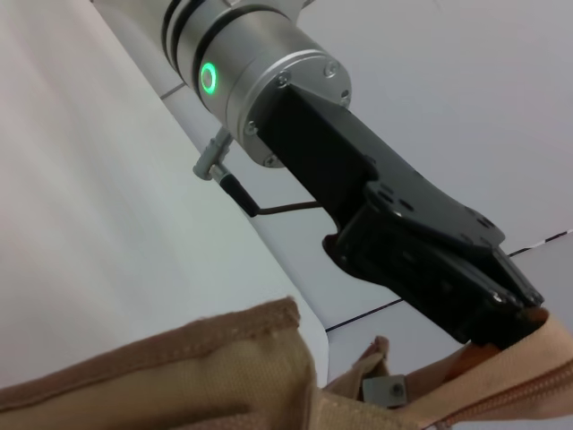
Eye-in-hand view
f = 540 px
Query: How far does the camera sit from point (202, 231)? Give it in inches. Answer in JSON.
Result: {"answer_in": 22.2}
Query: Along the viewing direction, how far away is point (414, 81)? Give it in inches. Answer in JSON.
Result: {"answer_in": 24.1}
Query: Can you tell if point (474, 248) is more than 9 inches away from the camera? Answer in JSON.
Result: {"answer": false}
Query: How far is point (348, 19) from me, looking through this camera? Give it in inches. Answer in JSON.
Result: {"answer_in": 23.4}
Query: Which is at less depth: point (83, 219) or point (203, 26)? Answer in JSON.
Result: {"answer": "point (203, 26)"}
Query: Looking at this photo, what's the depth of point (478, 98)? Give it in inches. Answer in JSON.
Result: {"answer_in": 24.0}
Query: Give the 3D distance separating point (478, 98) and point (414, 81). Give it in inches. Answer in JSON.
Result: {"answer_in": 2.9}
